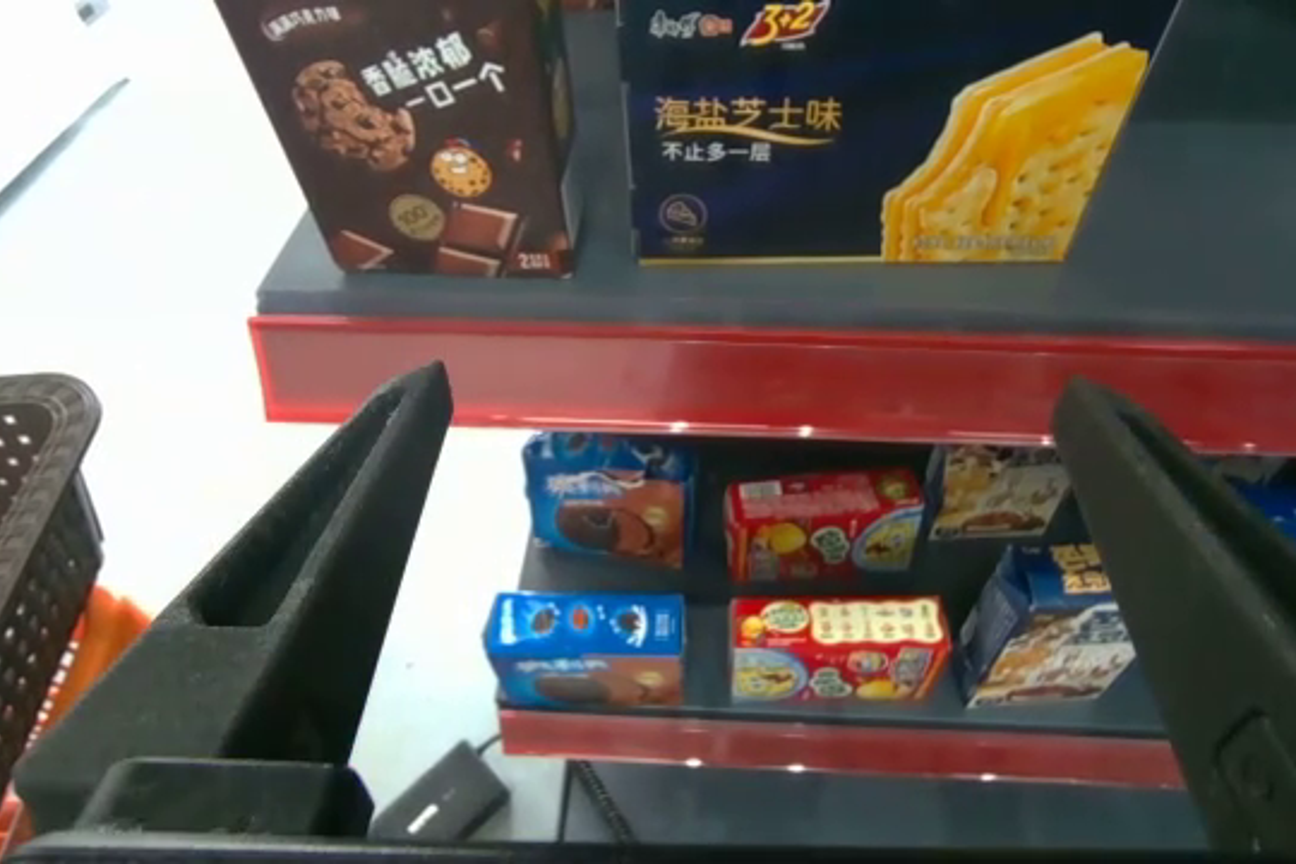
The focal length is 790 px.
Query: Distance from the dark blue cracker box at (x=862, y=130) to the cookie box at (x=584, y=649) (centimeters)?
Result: Roughly 39.1 cm
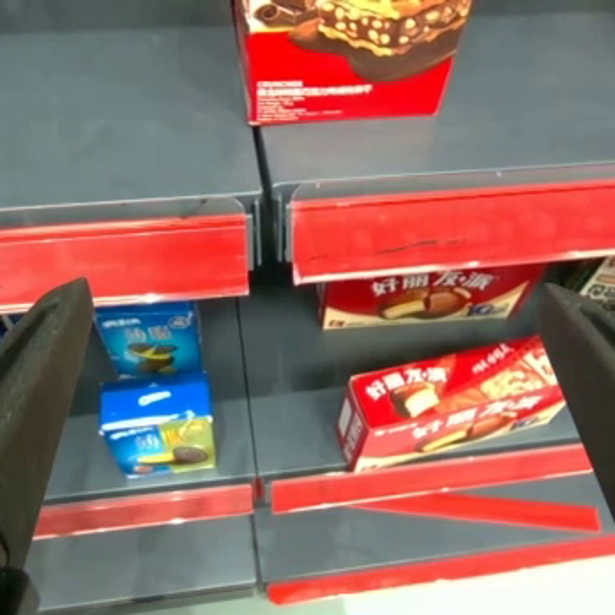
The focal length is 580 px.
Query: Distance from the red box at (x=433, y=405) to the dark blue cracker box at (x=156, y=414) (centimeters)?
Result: Roughly 27.0 cm
